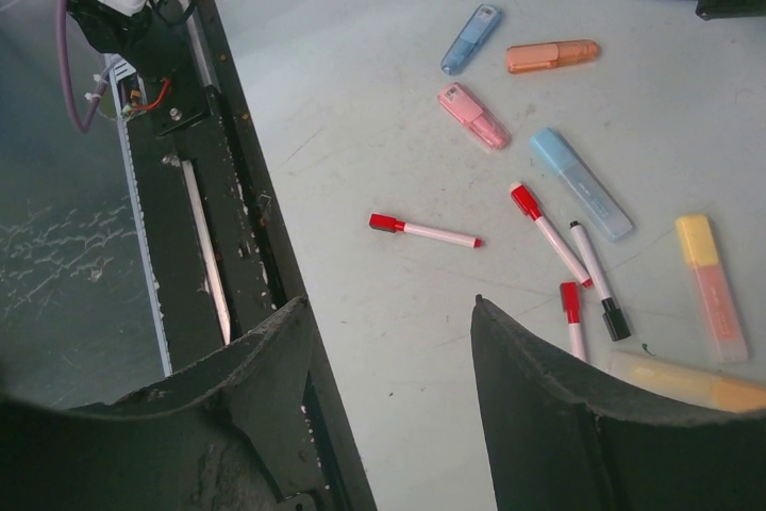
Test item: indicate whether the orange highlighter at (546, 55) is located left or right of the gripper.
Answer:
right
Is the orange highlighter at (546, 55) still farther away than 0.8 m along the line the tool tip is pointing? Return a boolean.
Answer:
False
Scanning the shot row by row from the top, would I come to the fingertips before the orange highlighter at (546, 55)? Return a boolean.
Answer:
False
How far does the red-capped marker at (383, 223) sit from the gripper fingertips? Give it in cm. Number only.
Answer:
28.4
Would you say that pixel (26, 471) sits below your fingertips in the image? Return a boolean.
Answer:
True
